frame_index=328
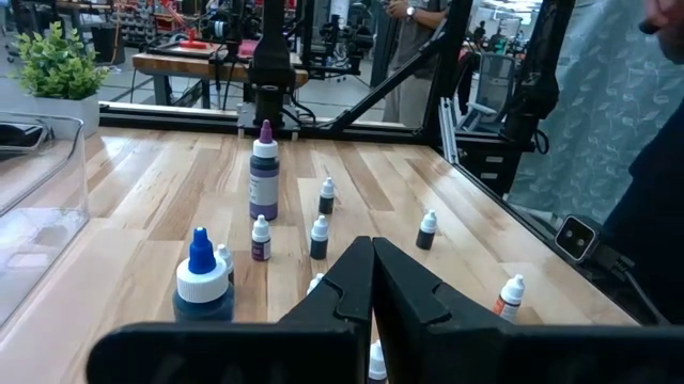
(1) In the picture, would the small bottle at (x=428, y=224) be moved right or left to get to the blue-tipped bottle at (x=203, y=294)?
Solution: left
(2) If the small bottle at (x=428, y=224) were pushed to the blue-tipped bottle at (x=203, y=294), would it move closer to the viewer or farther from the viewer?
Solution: closer
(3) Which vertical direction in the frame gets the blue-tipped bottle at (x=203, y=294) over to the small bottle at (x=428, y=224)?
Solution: up
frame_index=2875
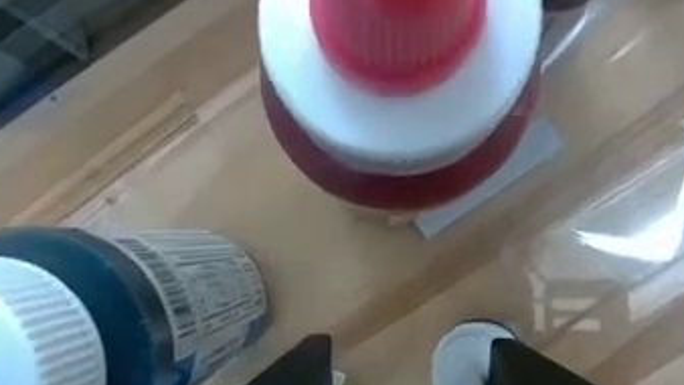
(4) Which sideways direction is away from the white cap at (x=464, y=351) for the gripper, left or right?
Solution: left
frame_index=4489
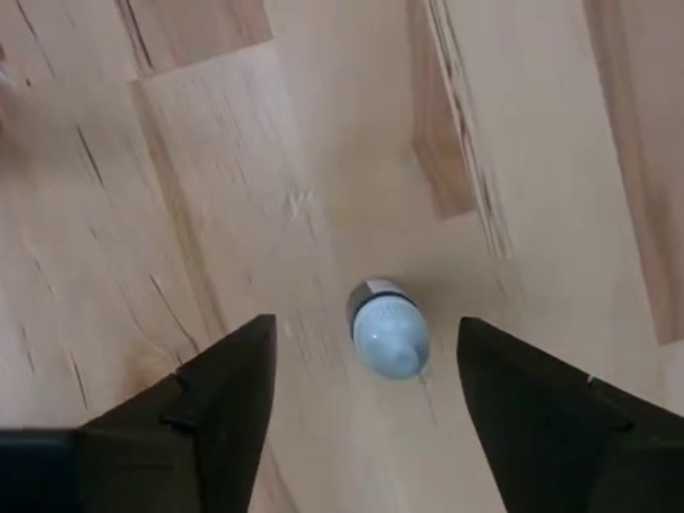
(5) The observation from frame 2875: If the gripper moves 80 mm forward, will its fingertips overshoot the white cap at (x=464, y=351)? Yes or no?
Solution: yes
